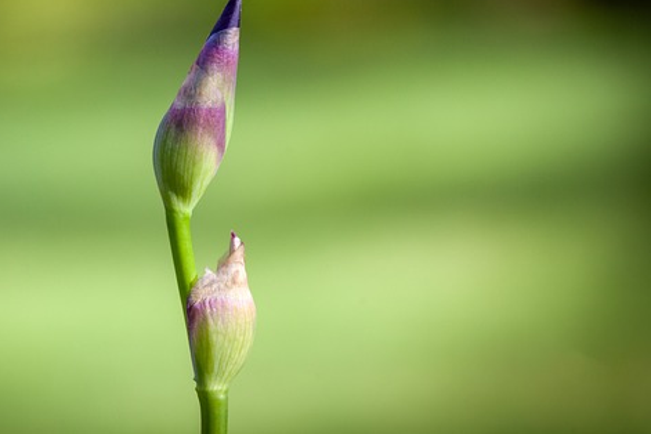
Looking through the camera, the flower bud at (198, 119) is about 43.5 cm away.
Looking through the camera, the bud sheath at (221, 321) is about 42.8 cm away.
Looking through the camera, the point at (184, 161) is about 43.9 cm away.
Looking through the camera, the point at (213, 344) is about 43.2 cm away.
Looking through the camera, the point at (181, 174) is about 43.6 cm away.
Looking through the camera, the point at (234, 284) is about 43.0 cm away.
